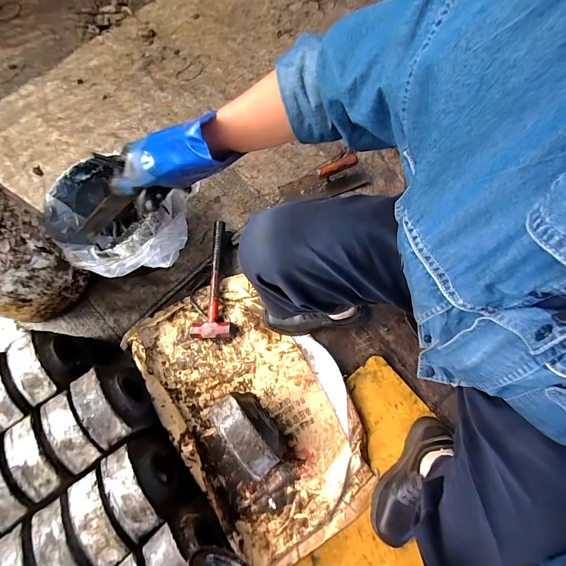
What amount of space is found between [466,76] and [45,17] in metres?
1.582

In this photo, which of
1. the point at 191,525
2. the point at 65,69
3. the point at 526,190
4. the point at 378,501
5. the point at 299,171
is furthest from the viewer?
the point at 65,69

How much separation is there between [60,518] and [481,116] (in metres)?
0.820

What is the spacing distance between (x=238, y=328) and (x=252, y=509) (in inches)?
16.05

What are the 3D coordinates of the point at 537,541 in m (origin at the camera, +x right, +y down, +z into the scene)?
(0.229, 0.233, 0.273)

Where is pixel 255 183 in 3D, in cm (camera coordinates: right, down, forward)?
(-8.2, -30.3, 92.3)

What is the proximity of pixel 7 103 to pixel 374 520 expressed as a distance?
1.633 meters

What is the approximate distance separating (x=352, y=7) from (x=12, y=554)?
1665 mm

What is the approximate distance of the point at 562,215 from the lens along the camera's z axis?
14.7 cm

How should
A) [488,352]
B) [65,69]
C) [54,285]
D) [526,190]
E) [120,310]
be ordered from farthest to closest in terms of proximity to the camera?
[65,69] → [120,310] → [54,285] → [488,352] → [526,190]

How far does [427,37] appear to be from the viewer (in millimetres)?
225

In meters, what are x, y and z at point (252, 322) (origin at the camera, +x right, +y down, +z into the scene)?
(-0.081, 0.105, 0.800)

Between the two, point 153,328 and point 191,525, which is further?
point 153,328

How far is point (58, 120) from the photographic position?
1.003 m

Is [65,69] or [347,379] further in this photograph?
[65,69]

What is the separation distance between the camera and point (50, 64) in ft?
3.480

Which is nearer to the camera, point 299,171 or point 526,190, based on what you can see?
point 526,190

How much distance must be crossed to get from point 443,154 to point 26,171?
1.200 meters

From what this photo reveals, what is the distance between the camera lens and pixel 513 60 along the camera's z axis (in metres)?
0.180

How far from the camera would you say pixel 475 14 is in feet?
0.611

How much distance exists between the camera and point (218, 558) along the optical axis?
371 millimetres

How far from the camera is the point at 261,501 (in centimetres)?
67.9

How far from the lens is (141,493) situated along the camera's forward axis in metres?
0.547
